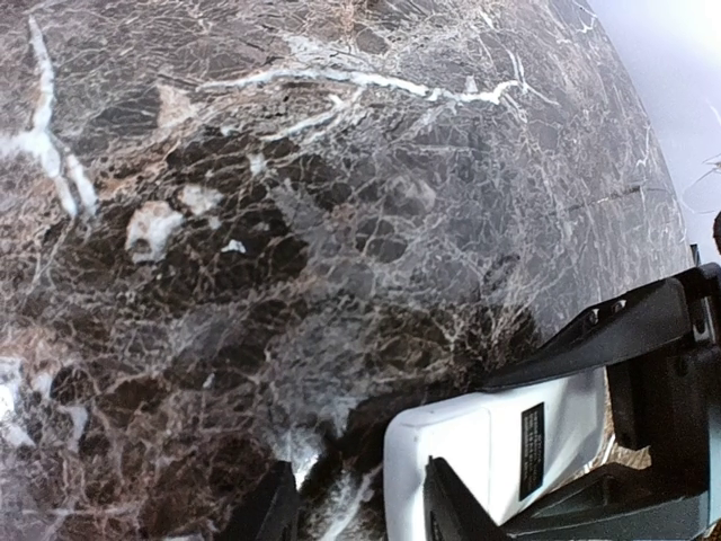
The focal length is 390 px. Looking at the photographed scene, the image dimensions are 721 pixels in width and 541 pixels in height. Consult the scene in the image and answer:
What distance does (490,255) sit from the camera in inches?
5.99

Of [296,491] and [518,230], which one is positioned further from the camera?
[518,230]

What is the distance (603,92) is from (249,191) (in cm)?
37.0

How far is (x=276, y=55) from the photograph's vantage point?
0.114 meters

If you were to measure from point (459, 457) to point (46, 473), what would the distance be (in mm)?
115

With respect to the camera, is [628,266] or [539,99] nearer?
[539,99]

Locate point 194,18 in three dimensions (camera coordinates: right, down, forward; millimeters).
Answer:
(-51, -83, 100)

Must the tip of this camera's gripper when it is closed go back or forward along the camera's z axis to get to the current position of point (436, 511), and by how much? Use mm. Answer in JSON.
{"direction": "back", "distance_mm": 17}

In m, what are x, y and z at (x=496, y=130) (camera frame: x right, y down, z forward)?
(0.071, -0.069, 0.171)

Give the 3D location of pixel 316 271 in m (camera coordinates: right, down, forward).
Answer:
(-0.010, 0.000, 0.111)

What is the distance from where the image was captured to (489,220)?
0.510 ft

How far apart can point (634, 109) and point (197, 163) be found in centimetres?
51.1

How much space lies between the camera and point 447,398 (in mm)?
130

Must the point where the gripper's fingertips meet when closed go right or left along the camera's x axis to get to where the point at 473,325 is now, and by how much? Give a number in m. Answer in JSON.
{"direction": "right", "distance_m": 0.044}

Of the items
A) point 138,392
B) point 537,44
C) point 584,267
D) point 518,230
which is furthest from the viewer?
point 537,44

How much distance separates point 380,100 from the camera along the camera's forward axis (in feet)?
0.441

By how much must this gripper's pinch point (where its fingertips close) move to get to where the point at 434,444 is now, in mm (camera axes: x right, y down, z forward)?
(22, -4, 10)

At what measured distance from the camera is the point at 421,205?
136 millimetres

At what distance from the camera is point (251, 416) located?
0.095 metres

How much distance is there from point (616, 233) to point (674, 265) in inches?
8.50

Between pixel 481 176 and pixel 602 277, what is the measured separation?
0.416ft

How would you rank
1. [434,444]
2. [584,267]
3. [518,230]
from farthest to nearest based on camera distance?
1. [584,267]
2. [518,230]
3. [434,444]

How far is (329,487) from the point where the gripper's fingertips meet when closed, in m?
0.016

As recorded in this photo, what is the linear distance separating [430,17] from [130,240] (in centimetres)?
17.2

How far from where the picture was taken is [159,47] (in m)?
0.094

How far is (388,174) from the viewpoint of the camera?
0.130 m

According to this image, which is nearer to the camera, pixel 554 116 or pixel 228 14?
pixel 228 14
